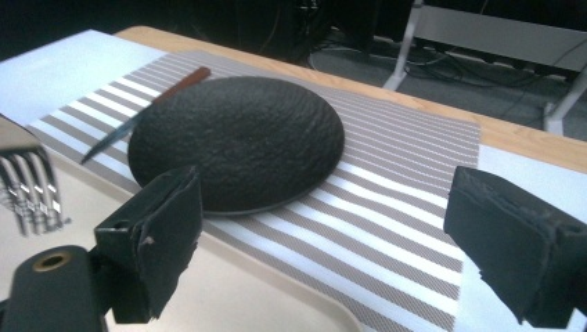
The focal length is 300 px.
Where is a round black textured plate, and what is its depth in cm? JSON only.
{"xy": [251, 127], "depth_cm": 32.3}
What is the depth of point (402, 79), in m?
1.643
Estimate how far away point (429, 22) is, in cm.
144.0
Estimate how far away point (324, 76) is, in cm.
46.7
